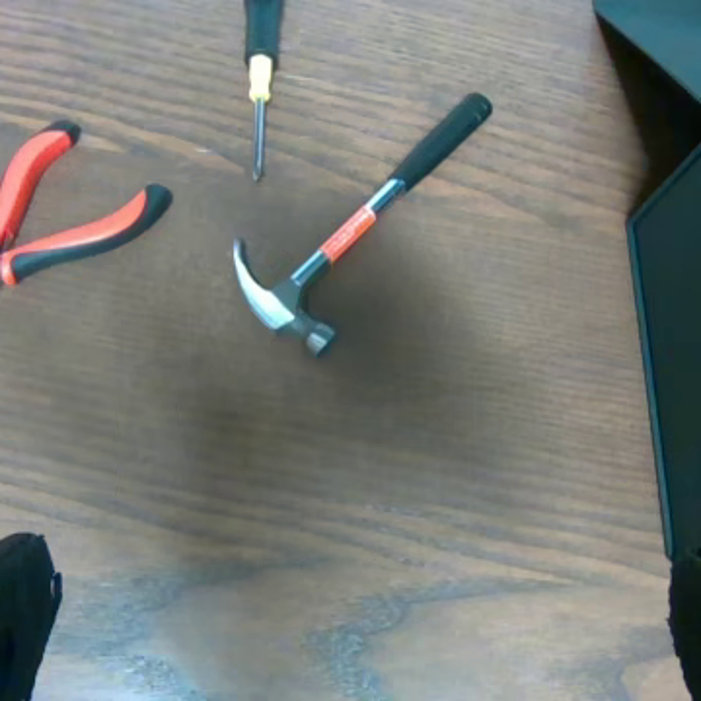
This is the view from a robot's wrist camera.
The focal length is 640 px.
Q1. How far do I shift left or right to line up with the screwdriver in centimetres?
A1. 5.4cm to the left

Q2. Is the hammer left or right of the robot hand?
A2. left

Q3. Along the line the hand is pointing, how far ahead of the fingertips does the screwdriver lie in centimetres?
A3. approx. 29.8cm

